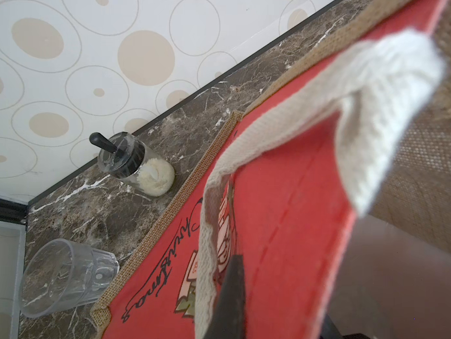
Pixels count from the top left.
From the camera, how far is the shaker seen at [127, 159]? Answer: 0.308 m
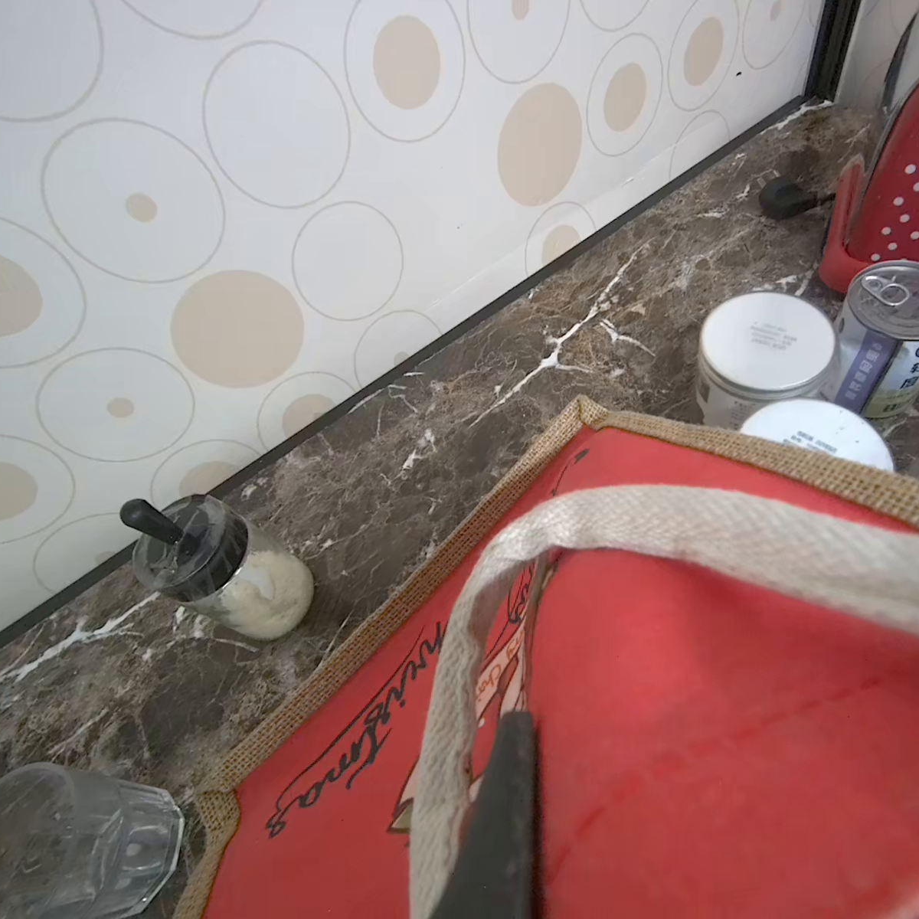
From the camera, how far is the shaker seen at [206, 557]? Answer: 0.320 m
